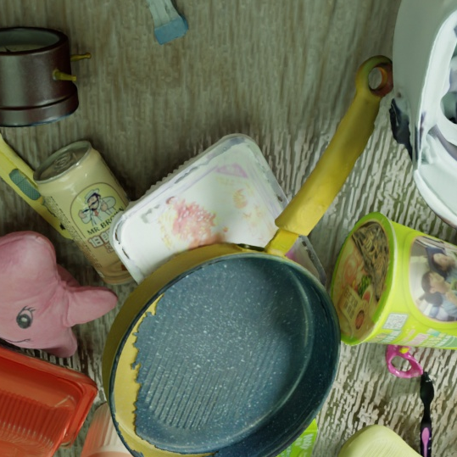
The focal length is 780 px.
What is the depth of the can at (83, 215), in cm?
65.1
